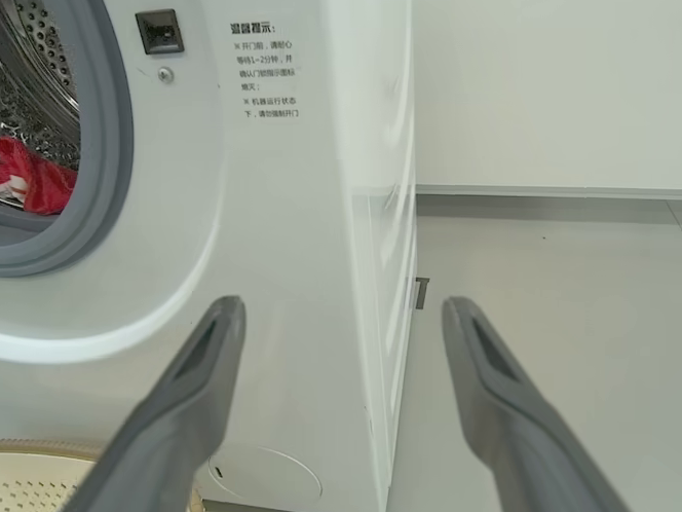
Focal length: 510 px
Along the camera's viewing axis, the spot at (437, 375) is 67.6 centimetres out.
The photo places the spot at (324, 367) at a depth of 36.8 centimetres.
Looking at the spot at (263, 473) and the spot at (346, 257), the one further back is the spot at (263, 473).
